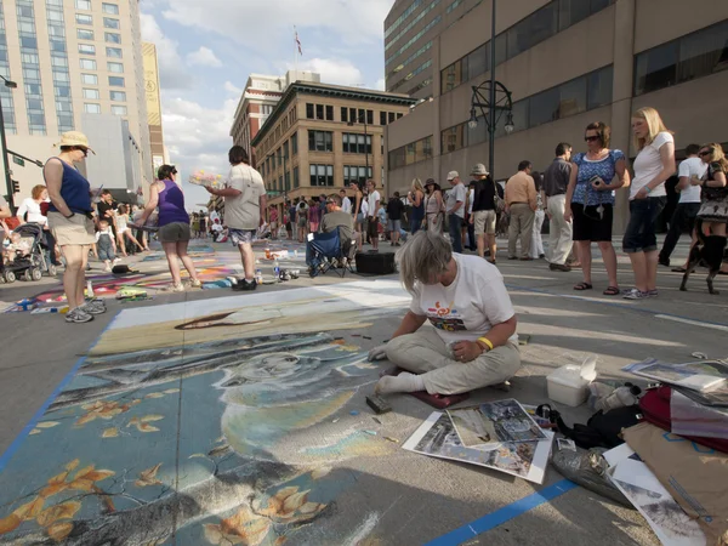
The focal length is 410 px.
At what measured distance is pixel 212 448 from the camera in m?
1.75

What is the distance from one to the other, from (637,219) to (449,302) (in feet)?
9.74

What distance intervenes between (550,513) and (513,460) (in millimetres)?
250

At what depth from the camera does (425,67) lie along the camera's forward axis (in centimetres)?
5300

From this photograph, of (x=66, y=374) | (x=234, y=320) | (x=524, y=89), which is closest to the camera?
(x=66, y=374)

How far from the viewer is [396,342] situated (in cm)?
247

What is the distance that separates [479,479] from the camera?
151 cm

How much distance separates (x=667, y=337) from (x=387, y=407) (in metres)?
2.30

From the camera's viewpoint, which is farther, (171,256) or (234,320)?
(171,256)

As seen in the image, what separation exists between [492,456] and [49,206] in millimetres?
4633

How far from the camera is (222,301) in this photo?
4.86 meters

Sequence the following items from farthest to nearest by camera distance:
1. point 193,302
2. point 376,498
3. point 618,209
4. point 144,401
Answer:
point 618,209, point 193,302, point 144,401, point 376,498

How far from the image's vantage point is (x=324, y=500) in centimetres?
142

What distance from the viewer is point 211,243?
19641 millimetres

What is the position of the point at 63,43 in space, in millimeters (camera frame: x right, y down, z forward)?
(-44157, -33809, 60250)

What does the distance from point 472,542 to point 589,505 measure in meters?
0.45

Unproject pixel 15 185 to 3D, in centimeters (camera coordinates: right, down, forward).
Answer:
(-1330, -335, 1562)

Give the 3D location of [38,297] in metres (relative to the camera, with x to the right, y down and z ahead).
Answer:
(-4.50, 0.34, 5.66)

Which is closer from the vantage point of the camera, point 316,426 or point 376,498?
point 376,498

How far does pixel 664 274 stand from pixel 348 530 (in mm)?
6003

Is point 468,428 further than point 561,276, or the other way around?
point 561,276

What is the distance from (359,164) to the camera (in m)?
47.5

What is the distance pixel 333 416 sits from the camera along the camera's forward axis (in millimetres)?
2029
